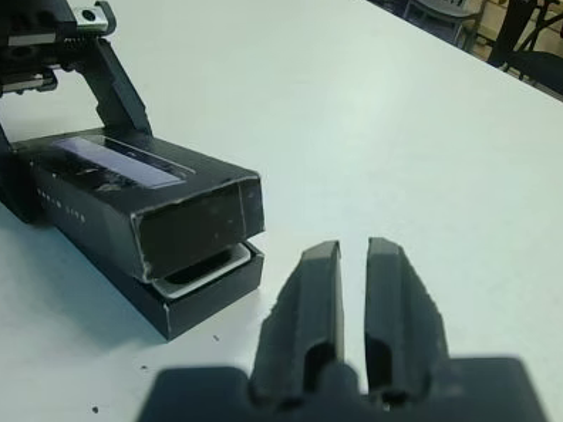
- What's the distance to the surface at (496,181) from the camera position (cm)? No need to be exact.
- about 33 centimetres
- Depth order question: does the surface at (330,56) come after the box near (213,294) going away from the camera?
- yes
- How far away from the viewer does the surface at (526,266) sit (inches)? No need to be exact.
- about 10 inches
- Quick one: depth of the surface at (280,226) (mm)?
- about 240 millimetres
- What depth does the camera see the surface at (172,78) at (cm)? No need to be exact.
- about 36 centimetres
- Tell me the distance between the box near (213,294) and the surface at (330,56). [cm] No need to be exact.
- about 37 centimetres
